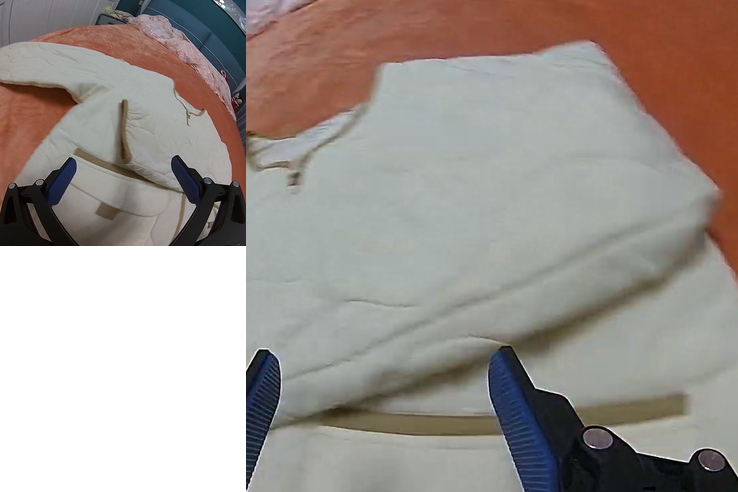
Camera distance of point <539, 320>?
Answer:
17.7 centimetres
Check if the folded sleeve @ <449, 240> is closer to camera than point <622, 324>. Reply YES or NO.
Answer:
NO
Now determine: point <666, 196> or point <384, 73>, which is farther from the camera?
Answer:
Point <384, 73>
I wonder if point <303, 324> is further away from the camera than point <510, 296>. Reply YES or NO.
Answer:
YES
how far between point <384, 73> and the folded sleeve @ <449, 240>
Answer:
22.2 centimetres
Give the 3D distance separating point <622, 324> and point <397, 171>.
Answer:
17.6 centimetres
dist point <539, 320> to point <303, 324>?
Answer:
13.3 centimetres
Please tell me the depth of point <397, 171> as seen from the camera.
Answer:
26.9 centimetres
